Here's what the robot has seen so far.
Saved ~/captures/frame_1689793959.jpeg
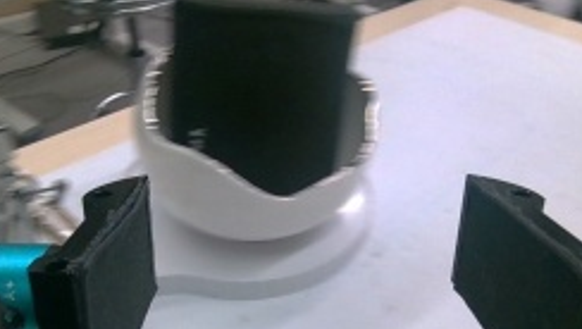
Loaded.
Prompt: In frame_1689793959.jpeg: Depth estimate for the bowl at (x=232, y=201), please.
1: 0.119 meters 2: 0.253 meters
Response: 2

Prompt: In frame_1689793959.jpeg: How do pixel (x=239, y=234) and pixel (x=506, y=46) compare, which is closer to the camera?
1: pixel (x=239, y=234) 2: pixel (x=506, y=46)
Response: 1

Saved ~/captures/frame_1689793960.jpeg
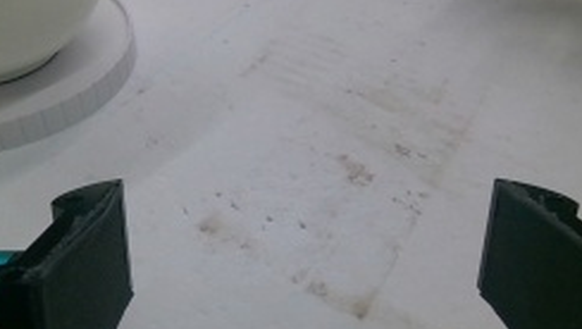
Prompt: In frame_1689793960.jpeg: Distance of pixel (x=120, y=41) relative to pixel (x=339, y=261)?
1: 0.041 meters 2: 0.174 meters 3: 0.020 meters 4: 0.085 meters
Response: 2

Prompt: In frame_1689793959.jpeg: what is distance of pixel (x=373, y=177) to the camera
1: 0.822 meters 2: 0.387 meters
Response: 2

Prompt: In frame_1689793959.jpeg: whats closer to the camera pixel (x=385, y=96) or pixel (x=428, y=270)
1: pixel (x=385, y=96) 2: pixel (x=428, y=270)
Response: 2

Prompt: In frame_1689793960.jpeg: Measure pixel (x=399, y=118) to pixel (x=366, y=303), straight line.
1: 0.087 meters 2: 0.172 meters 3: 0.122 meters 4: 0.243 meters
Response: 3

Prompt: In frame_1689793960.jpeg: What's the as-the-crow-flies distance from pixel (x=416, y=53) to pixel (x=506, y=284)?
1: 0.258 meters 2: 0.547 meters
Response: 1

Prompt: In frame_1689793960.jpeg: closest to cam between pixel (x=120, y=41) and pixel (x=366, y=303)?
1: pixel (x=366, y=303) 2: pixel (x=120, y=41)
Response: 1

